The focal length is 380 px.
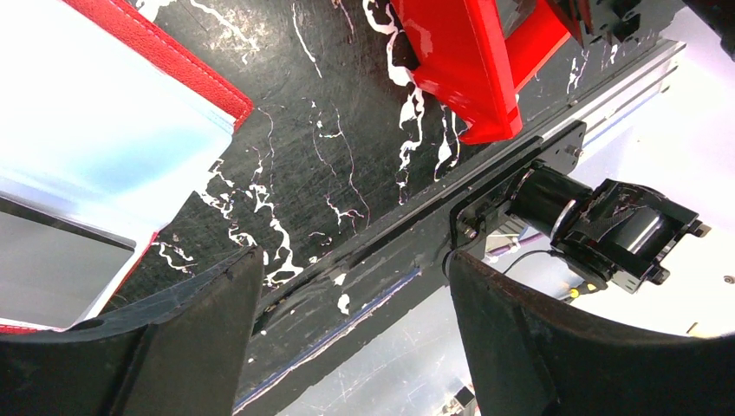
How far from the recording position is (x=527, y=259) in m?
0.54

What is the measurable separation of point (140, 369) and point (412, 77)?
0.738ft

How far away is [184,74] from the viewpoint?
164 millimetres

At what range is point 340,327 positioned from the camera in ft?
1.16

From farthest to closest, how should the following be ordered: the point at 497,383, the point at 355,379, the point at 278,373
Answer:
the point at 355,379 > the point at 278,373 > the point at 497,383

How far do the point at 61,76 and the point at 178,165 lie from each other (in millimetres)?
54

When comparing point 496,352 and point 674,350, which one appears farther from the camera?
point 496,352

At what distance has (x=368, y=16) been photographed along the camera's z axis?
0.21 meters

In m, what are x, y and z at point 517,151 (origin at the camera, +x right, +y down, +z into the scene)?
(0.158, -0.061, 0.374)

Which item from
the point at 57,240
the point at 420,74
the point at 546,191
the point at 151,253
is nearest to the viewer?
the point at 57,240

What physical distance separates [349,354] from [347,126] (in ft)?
0.82

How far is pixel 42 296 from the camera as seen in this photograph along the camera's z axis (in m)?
0.17

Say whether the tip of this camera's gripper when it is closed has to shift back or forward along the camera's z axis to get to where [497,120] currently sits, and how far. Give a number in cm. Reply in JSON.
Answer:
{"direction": "forward", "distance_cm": 4.5}

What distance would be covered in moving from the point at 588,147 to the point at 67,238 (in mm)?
522

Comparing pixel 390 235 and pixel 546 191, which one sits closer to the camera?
pixel 390 235

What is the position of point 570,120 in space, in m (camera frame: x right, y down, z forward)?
(0.227, -0.099, 0.402)

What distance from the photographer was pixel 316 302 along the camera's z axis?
31.7 centimetres

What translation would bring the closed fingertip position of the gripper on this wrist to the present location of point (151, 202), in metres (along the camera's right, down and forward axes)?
(-0.099, -0.022, 0.030)

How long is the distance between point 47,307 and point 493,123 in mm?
240

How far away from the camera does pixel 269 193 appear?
22.9 cm

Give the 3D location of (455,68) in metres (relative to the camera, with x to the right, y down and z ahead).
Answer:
(0.050, -0.075, 0.196)

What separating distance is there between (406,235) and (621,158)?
0.41 metres

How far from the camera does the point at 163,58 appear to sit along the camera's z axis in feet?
0.51

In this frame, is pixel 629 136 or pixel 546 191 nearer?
pixel 546 191

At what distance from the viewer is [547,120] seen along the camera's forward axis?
0.37 m

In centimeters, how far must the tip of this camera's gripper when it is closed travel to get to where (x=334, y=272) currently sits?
16.5

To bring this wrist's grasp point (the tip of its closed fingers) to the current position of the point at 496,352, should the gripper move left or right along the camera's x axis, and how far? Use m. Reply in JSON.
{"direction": "right", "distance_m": 0.039}
